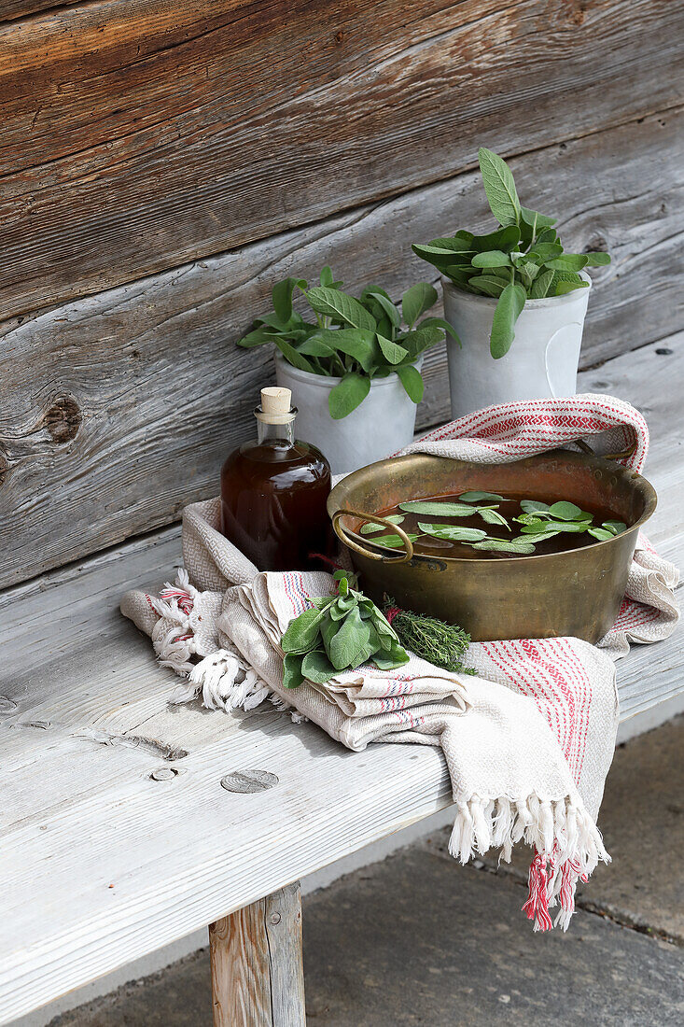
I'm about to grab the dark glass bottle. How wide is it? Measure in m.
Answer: 0.10 m
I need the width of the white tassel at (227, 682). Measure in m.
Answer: 0.05 m
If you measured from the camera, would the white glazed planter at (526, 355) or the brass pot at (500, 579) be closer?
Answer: The brass pot
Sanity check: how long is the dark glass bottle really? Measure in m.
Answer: 0.16 m
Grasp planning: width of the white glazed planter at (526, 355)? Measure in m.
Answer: 0.13 m
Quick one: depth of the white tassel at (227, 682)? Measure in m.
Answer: 1.41 m
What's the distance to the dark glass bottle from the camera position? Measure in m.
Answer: 1.48 m
